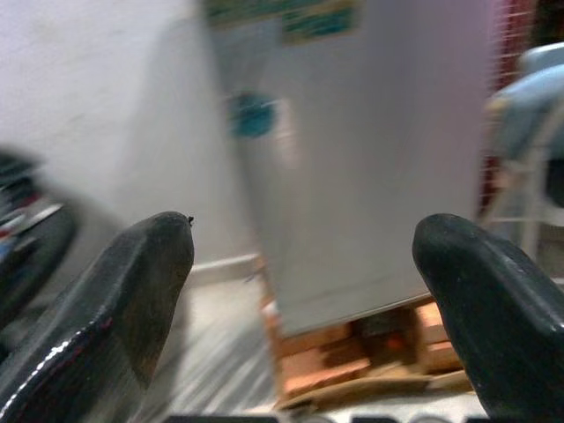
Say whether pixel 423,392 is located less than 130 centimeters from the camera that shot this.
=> yep
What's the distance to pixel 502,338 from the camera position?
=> 6.7 centimeters
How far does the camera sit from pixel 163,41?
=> 88.4 centimeters
